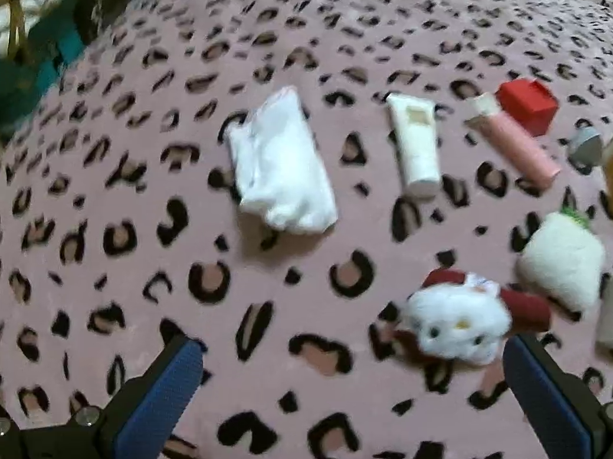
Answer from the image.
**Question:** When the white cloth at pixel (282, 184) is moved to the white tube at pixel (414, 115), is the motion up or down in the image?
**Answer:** Up.

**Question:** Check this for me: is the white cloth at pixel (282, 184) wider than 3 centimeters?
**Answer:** Yes.

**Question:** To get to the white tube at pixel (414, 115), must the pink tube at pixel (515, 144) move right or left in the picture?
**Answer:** Left.

